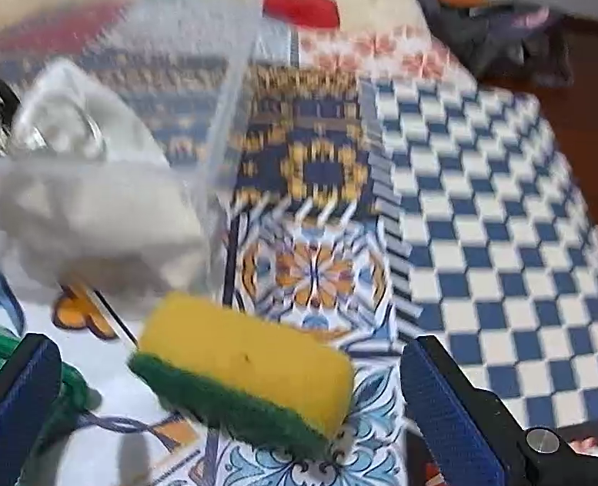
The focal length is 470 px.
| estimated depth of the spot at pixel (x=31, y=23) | 0.243 m |
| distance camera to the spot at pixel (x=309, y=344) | 0.134 m |
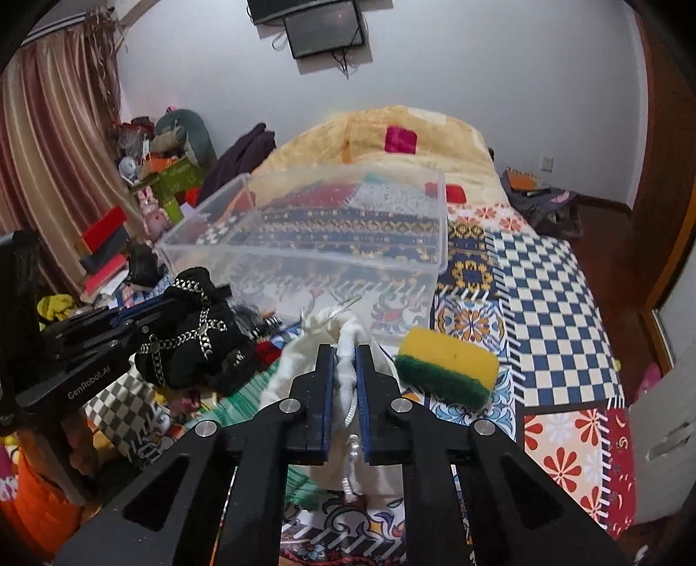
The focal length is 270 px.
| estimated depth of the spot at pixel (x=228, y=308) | 0.180 m |
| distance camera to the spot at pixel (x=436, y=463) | 0.053 m |
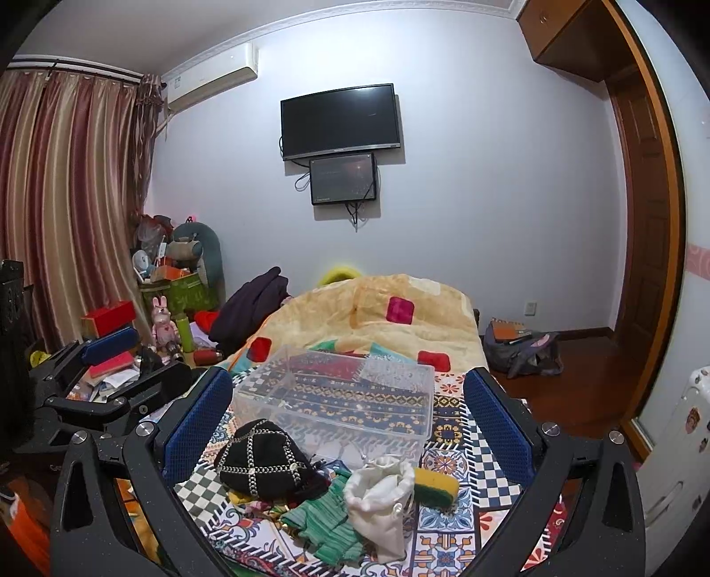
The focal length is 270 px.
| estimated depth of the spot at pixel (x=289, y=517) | 0.181 m |
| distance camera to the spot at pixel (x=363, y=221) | 1.653 m |
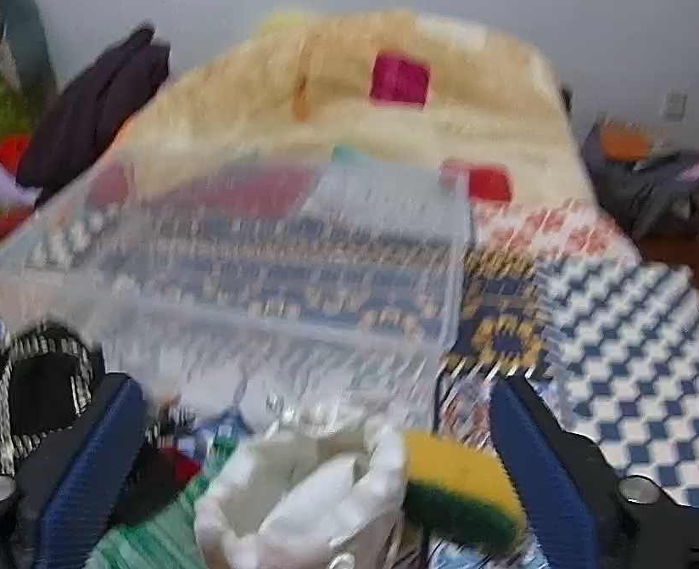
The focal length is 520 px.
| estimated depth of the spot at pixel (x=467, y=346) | 0.303 m |
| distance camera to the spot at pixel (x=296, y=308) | 0.333 m |
